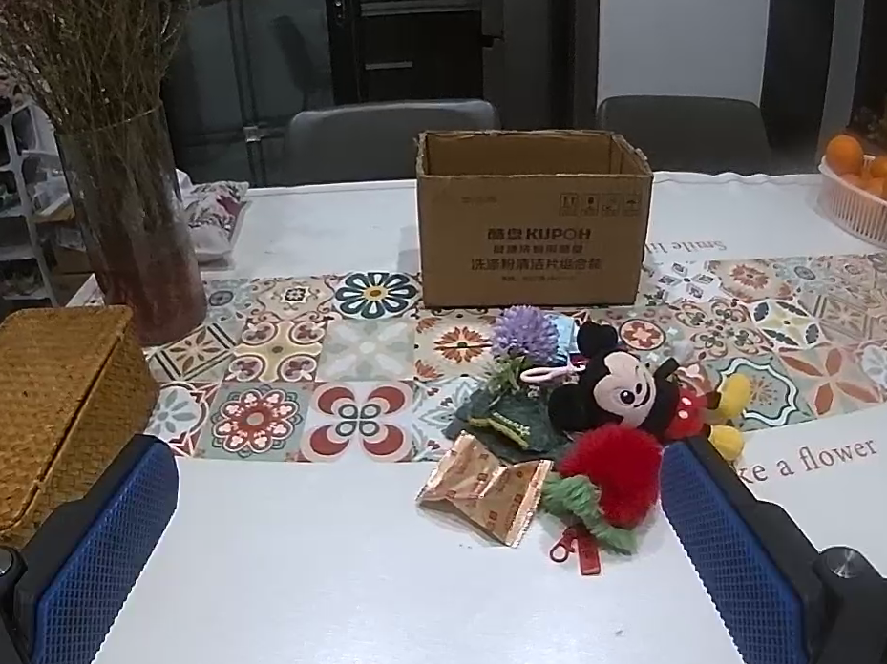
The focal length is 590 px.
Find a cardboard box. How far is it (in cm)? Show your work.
Position in the image: (522, 216)
Edges: (418, 219), (647, 217)
Apparent size = sqrt((647 - 418)^2 + (219 - 217)^2) = 229 px
Actual size: about 23.0 cm
Distance from the camera = focal length * actual size / apparent size = 590 * 23.0 / 229 = 59.3 cm
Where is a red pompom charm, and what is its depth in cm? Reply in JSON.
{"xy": [618, 457], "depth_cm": 35.8}
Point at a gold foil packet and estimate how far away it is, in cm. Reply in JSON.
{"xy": [496, 496], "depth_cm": 38.1}
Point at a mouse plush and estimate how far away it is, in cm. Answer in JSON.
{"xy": [618, 388], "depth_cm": 41.6}
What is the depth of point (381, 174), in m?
0.97
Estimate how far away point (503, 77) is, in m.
1.90
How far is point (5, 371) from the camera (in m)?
0.41
